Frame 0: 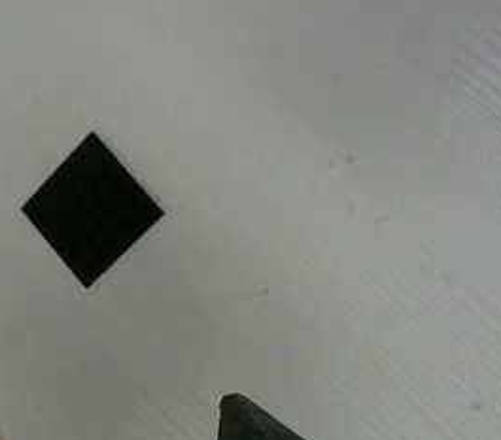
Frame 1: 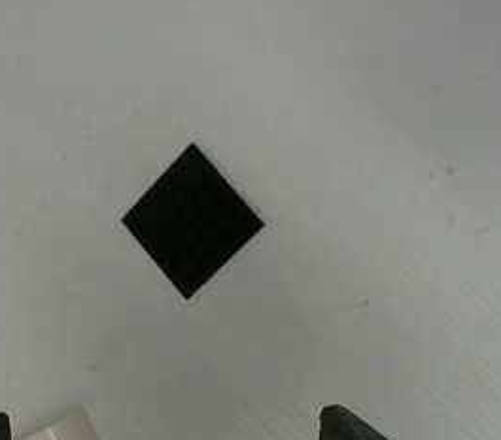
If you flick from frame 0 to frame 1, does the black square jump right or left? right
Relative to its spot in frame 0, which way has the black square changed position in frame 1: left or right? right
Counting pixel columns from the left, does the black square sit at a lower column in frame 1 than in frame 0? no
